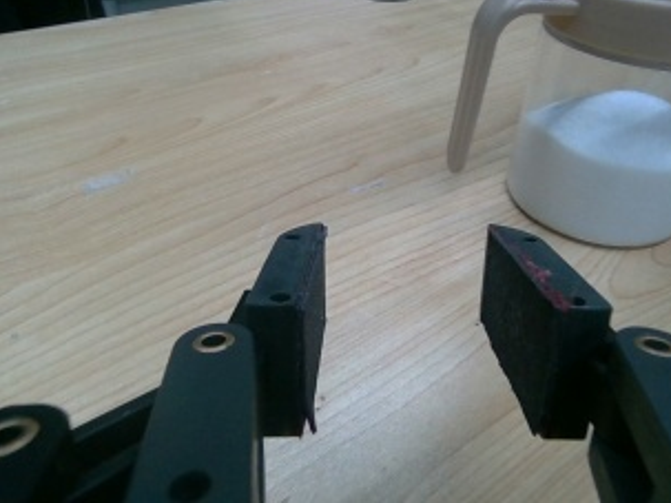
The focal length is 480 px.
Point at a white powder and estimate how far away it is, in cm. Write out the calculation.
Pixel: (612, 169)
Edge pixels: (586, 240), (636, 91)
Span in pixels = sqrt((636 - 586)^2 + (240 - 91)^2) = 157 px
True span: about 6.1 cm
Distance = focal length * true span / span in pixels = 480 * 6.1 / 157 = 18.6 cm
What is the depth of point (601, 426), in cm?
6.9
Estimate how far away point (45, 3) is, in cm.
138.5
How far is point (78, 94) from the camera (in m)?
0.306
